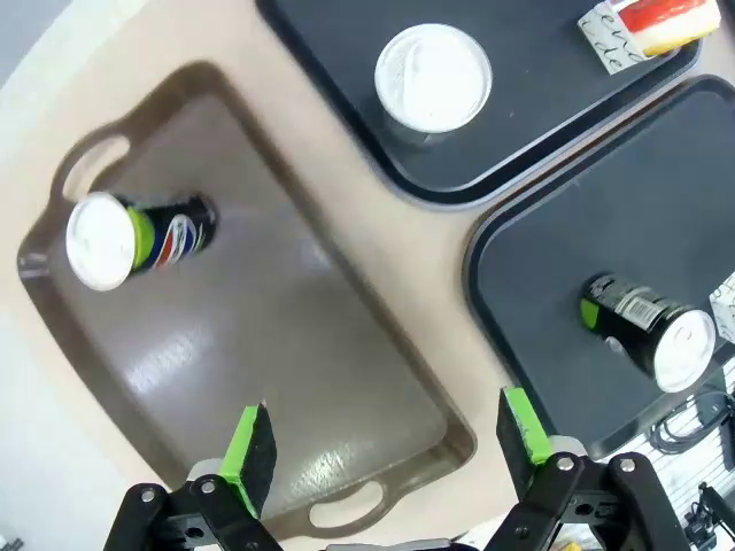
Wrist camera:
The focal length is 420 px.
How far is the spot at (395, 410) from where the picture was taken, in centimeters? 33.7 cm
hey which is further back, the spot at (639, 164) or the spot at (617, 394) The spot at (617, 394)
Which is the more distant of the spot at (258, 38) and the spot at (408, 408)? The spot at (408, 408)
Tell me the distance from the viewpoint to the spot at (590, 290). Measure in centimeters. 29.2 cm
